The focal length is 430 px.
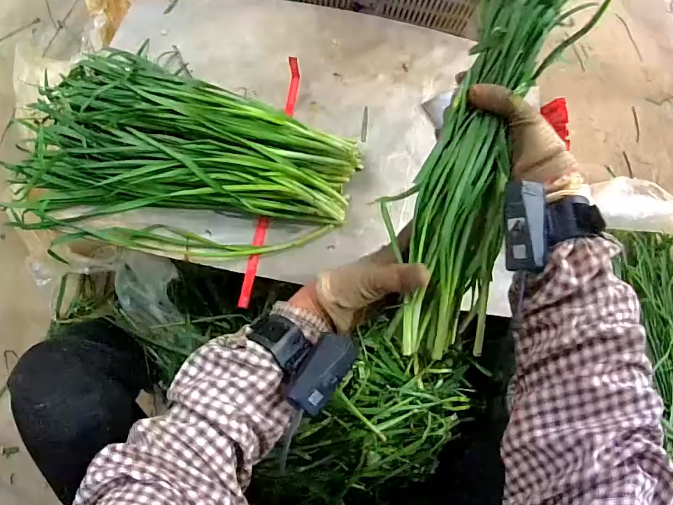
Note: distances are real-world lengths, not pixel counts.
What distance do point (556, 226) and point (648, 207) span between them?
33.0cm

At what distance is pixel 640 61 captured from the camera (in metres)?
1.105

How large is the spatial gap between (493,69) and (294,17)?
36.5cm

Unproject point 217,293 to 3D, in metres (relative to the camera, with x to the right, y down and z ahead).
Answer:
(-0.176, 0.062, 0.617)

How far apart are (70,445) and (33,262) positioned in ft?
2.005

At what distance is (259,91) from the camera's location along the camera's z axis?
0.546 metres

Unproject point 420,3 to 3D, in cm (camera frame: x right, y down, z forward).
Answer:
(16.2, -47.6, 71.7)

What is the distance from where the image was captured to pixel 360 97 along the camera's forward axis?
0.557 m

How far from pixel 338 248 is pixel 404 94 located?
9.48 inches

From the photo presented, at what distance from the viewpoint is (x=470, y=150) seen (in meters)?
0.351

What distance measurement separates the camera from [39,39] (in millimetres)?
841

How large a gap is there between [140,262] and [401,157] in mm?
382

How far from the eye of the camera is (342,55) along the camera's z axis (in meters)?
0.572

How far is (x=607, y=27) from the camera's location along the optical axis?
1090 millimetres

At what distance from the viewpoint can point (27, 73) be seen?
59.6cm

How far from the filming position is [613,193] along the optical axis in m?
0.509

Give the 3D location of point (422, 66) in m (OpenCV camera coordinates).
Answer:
(0.127, -0.272, 0.581)
